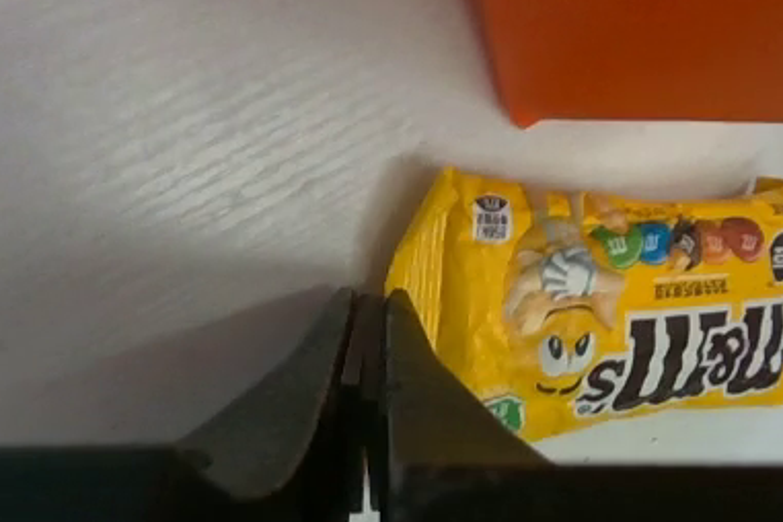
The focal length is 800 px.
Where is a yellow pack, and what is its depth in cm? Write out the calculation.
Pixel: (580, 309)
Opposite edges: (591, 422), (598, 194)
Size in the image = sqrt((598 - 591)**2 + (422 - 194)**2) = 228 px
Actual size ~ 4.9 cm
Distance from the camera = focal length * actual size / size in the image = 800 * 4.9 / 228 = 17.2 cm
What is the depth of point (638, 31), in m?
0.12
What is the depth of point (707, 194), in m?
0.21
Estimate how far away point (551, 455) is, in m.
0.19
